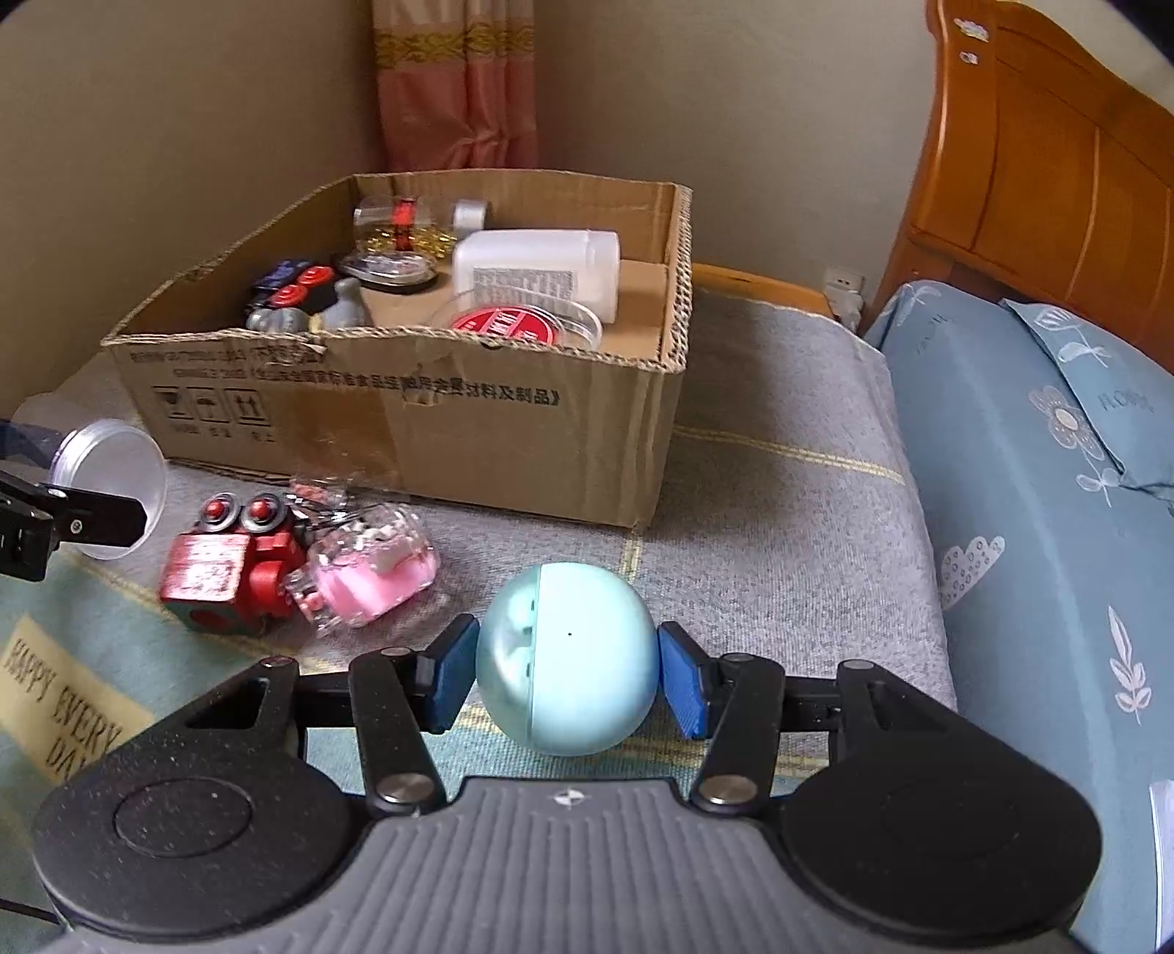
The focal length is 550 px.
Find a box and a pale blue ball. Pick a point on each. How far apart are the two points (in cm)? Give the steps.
Box: at (425, 412), depth ≈ 17.6 cm
Pale blue ball: at (569, 650), depth ≈ 12.0 cm
Difference in the image plane ≈ 8.0 cm
Depth difference = 17.6 - 12.0 = 5.6 cm
Straight-line distance = √(difference in the image plane² + depth difference²) = √(8.0² + 5.6²) = 9.8 cm
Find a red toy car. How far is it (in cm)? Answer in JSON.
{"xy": [221, 577], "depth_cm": 15.7}
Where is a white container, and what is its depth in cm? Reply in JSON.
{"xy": [560, 263], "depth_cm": 24.8}
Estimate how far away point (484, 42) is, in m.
0.535
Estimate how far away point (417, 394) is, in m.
0.172
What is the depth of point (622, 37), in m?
0.710
